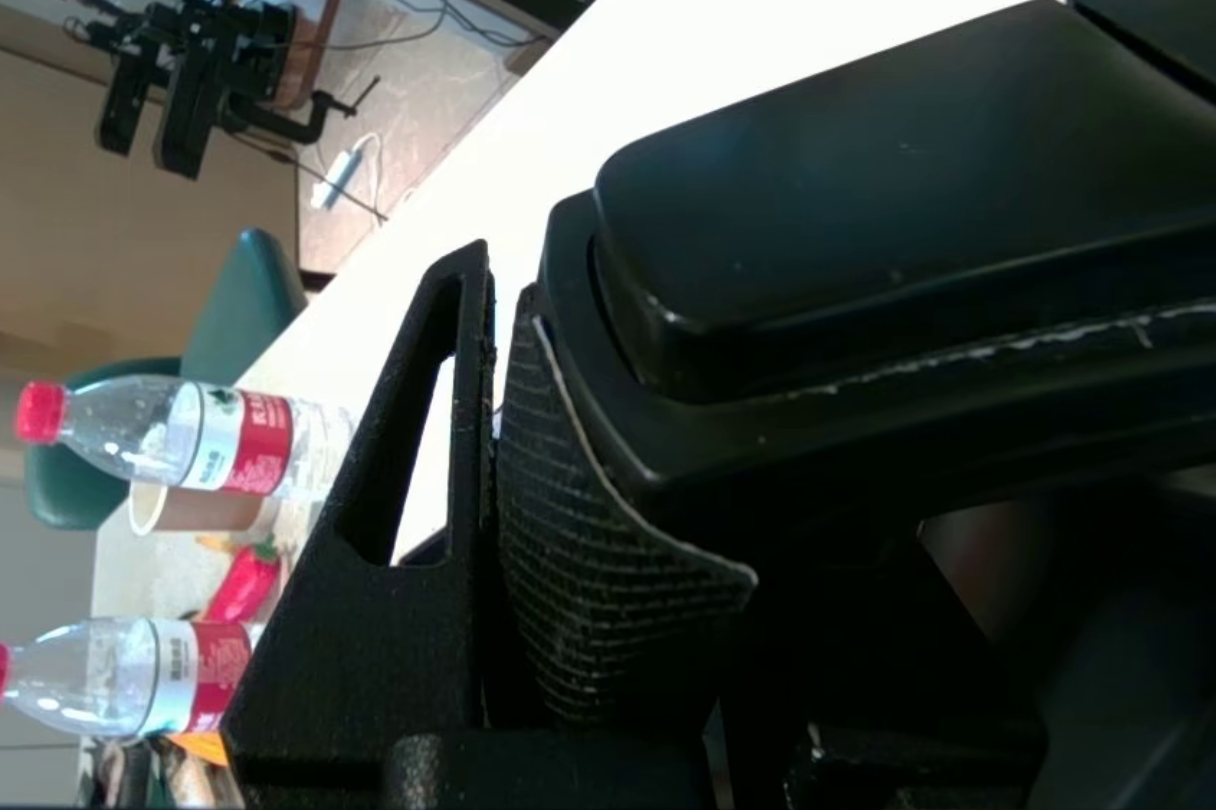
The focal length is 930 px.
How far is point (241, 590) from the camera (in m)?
0.666
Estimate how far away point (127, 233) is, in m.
2.612
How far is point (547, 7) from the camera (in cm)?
147.1
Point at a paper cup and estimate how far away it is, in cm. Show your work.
Pixel: (171, 510)
Edges: (128, 509), (274, 509)
Size in pixels = 274 - 128 = 146 px
Real size ~ 10.7 cm
Distance from the camera = focal length * real size / size in pixels = 930 * 10.7 / 146 = 68.2 cm
